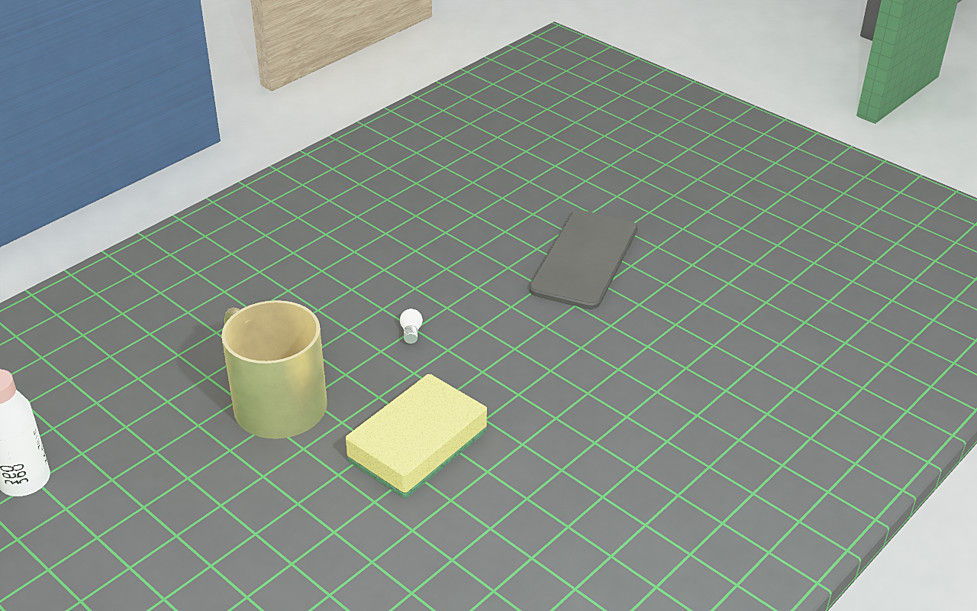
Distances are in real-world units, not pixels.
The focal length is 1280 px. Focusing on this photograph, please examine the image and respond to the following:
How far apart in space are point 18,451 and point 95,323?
23.8cm

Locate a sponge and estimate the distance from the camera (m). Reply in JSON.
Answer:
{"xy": [416, 434], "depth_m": 1.139}

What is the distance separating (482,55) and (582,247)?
188.0 cm

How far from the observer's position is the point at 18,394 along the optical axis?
1.081 metres

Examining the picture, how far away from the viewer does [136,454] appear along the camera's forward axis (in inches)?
45.69

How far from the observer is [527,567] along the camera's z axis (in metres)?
1.064

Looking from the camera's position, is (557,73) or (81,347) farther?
(557,73)

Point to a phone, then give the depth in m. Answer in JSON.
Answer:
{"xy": [584, 260], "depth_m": 1.380}

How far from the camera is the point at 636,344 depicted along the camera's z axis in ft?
4.218

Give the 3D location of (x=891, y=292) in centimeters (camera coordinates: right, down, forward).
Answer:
(42.5, -1.3, 135.3)

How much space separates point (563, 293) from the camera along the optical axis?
133.4cm

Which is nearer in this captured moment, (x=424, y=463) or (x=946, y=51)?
(x=424, y=463)

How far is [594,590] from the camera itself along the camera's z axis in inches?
41.17

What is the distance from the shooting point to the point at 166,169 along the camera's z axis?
109.27 inches

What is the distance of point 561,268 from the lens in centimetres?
136.8

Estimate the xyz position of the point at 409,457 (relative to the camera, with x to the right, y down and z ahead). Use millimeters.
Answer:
(-69, 132, 1118)

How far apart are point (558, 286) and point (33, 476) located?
0.547m

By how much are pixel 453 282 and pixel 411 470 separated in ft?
0.998

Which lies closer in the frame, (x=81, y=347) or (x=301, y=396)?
(x=301, y=396)
